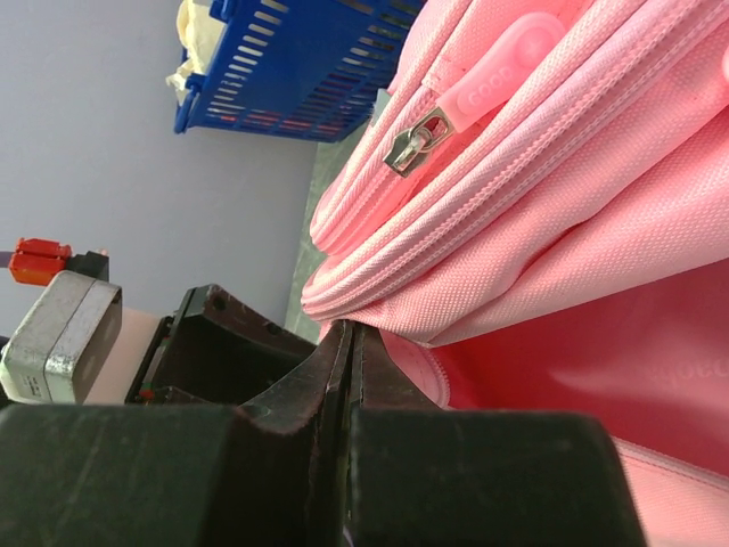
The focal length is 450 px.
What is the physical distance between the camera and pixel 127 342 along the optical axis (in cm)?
21.0

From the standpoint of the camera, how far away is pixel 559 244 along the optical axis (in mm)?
110

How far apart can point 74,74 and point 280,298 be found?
1.361 feet

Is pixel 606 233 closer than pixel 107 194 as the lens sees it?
Yes

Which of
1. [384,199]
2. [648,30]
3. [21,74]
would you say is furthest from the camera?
[21,74]

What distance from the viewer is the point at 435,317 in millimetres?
119

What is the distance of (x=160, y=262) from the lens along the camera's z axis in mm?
655

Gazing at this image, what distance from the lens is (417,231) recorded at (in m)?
0.11

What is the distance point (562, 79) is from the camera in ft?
0.30

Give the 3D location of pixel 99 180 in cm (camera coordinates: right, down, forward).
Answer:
(-36.8, -12.2, 59.5)

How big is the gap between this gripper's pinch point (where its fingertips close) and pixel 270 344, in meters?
0.10

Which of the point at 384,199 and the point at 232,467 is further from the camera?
the point at 384,199

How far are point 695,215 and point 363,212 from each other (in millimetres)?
80

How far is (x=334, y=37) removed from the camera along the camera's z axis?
37.9 centimetres

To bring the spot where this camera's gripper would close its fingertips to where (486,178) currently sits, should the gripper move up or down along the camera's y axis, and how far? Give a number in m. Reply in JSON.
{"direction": "up", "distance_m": 0.039}

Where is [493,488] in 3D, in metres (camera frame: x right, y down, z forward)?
(0.008, 0.015, 0.030)

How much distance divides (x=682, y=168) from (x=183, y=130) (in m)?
0.54

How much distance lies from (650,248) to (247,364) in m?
0.20

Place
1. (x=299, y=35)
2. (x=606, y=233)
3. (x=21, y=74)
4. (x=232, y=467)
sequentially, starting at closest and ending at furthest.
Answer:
1. (x=232, y=467)
2. (x=606, y=233)
3. (x=299, y=35)
4. (x=21, y=74)

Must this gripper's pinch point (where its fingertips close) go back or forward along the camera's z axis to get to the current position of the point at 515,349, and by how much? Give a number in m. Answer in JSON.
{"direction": "forward", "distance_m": 0.072}

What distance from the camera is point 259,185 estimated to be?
695mm

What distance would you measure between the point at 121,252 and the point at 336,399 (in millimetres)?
650

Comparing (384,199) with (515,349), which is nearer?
(384,199)

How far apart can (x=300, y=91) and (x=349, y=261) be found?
0.40m

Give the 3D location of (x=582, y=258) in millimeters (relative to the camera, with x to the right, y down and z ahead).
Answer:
(50, -3, 106)

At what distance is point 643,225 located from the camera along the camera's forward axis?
0.10 meters

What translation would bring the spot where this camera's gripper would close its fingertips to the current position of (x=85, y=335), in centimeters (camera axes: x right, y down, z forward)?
(-10.3, 0.6, 1.8)
